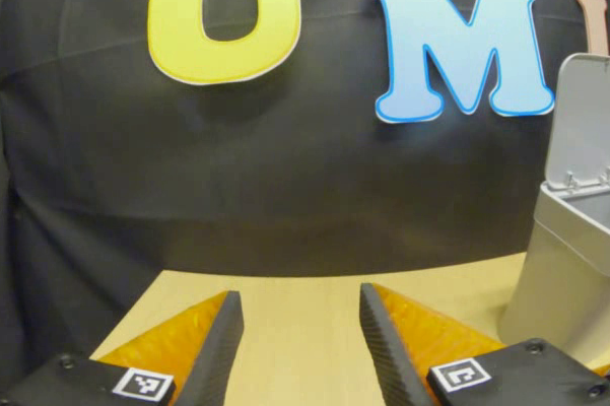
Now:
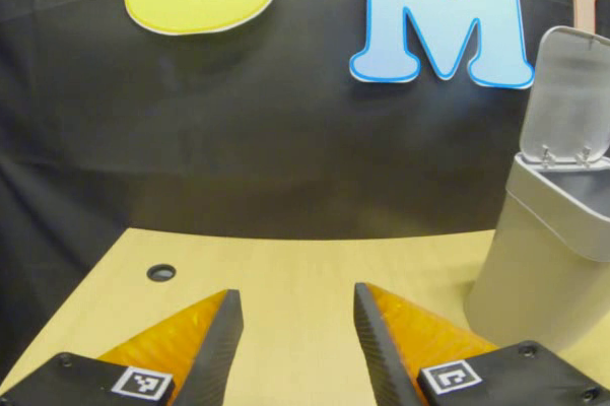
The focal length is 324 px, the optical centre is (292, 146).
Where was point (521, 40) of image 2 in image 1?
[538, 65]
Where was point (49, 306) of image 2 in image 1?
[84, 343]
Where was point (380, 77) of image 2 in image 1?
[406, 117]
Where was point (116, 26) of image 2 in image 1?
[142, 74]
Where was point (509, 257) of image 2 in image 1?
[538, 279]
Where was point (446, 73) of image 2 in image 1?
[469, 107]
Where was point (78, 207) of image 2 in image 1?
[112, 250]
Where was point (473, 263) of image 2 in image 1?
[505, 287]
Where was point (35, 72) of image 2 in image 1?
[61, 118]
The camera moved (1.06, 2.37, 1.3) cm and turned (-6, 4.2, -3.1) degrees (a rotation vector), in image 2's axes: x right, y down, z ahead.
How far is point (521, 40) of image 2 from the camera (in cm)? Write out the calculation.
Match in image 1: (538, 65)
Lens distortion: too large to triangulate
Depth ≈ 43.0 cm
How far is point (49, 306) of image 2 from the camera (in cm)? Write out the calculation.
Match in image 1: (84, 343)
Lens distortion: too large to triangulate
Depth ≈ 65.1 cm
